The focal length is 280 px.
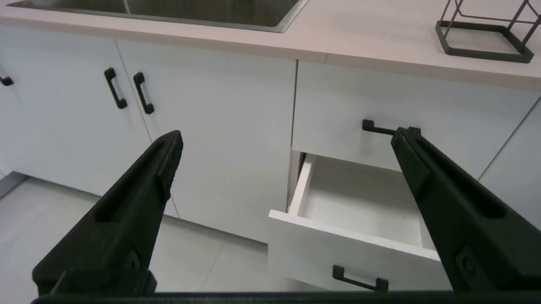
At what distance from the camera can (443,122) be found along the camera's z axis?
1.608ft

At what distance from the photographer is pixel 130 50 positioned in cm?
57.2

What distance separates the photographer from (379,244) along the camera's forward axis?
0.459m

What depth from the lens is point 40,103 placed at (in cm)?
77.8

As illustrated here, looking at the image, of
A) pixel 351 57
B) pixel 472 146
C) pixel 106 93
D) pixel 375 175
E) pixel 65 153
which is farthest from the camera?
pixel 65 153

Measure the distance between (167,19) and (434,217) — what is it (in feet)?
2.085

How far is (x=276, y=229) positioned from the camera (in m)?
0.514

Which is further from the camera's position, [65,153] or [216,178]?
[65,153]

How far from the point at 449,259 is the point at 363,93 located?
1.456 ft

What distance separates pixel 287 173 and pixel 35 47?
67.2 centimetres

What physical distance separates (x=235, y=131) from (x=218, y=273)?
0.554m

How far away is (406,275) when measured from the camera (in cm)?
48.9

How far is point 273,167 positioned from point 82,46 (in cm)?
50.9

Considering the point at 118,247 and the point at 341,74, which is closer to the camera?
the point at 118,247

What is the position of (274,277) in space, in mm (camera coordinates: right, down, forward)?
(13, 402, 922)

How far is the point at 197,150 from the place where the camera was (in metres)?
0.712

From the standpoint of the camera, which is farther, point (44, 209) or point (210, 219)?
point (44, 209)

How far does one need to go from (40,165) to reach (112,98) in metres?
0.588

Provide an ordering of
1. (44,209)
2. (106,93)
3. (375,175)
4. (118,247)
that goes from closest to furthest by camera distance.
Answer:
(118,247), (106,93), (375,175), (44,209)

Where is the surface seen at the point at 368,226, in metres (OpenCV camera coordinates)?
(0.246, 0.172, 0.685)

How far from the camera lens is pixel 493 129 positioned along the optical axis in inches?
18.63

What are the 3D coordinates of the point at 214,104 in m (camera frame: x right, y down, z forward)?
(-0.123, -0.117, 0.603)

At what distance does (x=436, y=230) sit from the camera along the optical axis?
3.93 inches
